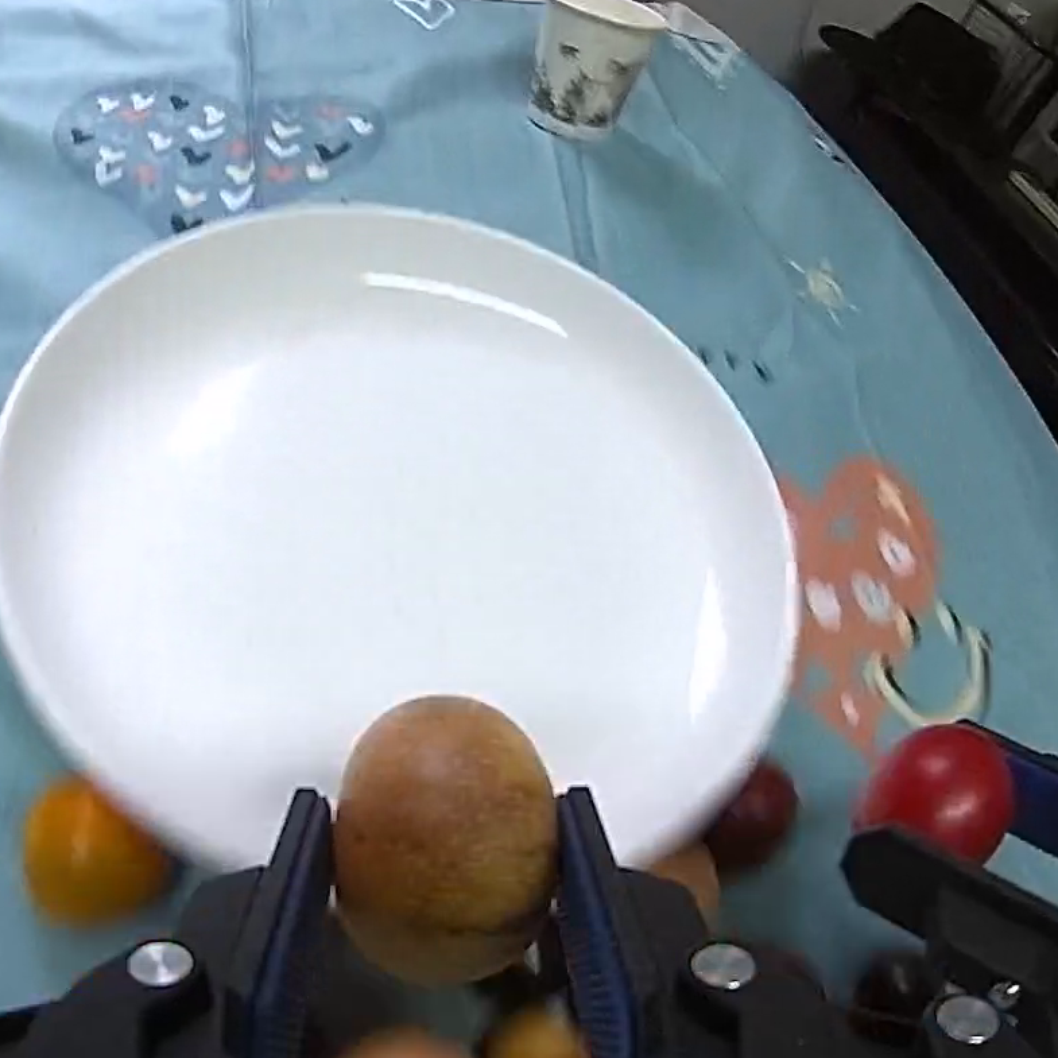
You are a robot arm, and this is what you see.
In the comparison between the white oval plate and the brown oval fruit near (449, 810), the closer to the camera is the brown oval fruit.
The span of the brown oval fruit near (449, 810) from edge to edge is 30 mm.
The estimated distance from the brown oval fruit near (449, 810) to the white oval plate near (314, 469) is 181 mm.
